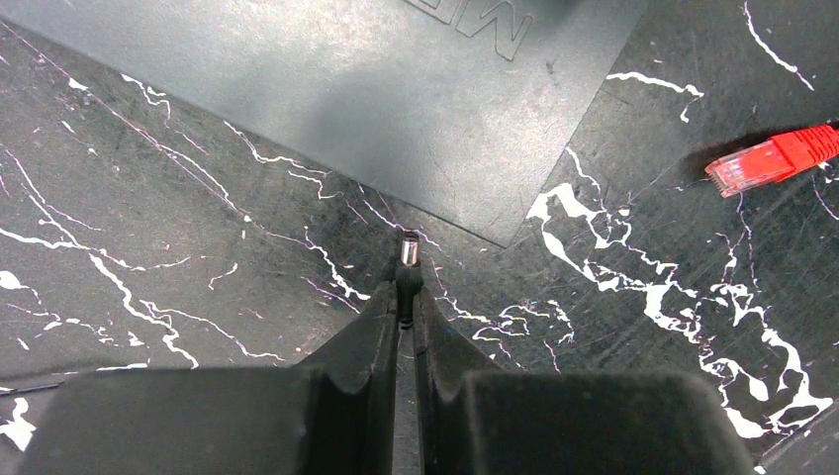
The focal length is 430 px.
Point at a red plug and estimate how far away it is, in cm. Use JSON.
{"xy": [764, 163], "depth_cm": 13.5}
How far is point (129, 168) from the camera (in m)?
0.129
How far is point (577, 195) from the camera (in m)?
0.145
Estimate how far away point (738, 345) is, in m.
0.173
